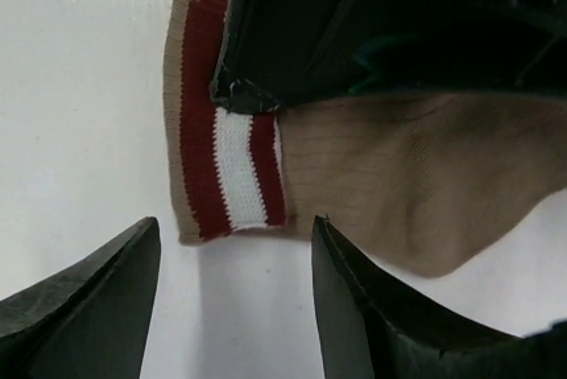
- fingertips to the striped cuff located at column 224, row 153 along approach axis: 27 mm.
- sideways move to the striped cuff located at column 224, row 153: Left by 4 mm.
